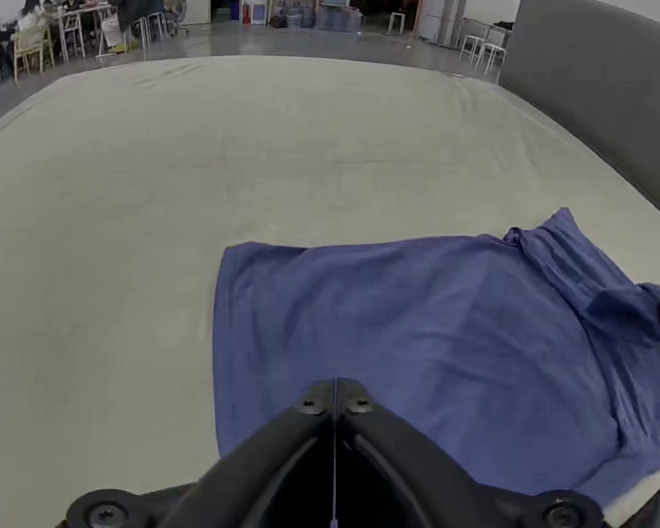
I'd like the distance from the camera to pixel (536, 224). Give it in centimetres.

Roughly 49.1 centimetres from the viewpoint.

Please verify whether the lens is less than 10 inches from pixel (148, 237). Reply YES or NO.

NO

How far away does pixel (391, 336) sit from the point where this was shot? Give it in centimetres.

Somewhere near 31.9 centimetres.

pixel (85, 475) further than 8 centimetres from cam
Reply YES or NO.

YES

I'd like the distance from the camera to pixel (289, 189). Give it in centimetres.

The camera is 47.6 centimetres from pixel (289, 189).

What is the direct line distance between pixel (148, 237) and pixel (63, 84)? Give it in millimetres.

Just about 1110 millimetres.

